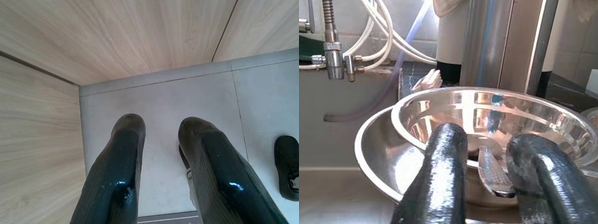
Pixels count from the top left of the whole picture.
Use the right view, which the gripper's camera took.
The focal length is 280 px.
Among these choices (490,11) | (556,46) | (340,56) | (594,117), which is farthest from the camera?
(556,46)

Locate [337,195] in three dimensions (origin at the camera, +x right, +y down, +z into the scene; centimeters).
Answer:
(-21.0, 15.7, 51.8)

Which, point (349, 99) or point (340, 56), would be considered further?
point (349, 99)

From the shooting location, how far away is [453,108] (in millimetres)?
224

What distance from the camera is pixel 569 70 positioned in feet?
2.145

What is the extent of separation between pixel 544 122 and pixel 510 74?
0.509 ft

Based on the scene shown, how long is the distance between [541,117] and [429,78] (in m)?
0.201

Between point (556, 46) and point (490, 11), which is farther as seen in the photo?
point (556, 46)

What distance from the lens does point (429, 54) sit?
547 mm

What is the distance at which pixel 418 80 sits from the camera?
435mm

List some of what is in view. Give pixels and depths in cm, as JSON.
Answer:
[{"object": "stacked steel bowls", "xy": [496, 123], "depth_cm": 22.5}]

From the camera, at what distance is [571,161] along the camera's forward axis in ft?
0.244

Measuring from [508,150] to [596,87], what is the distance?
54.5 centimetres

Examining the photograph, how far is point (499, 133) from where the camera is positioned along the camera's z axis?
0.223 m

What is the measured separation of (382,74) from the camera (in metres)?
0.518

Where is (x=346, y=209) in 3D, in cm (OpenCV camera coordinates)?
(-18.1, 17.4, 48.6)

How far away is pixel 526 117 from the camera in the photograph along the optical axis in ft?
0.729

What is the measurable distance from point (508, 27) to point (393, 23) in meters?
0.260
